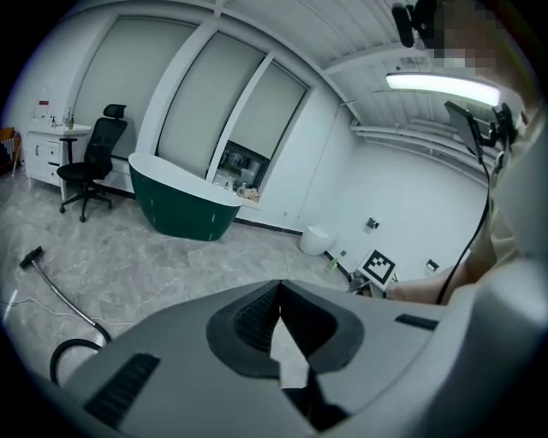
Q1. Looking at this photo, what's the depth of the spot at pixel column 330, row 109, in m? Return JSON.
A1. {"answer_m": 1.74}

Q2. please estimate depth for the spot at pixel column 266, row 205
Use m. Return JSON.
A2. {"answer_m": 2.17}

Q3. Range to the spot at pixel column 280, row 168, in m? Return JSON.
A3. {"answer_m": 1.95}

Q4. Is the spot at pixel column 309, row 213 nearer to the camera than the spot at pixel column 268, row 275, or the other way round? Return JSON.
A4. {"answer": "spot at pixel column 268, row 275"}

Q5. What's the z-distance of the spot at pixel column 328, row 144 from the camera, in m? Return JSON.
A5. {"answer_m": 2.04}

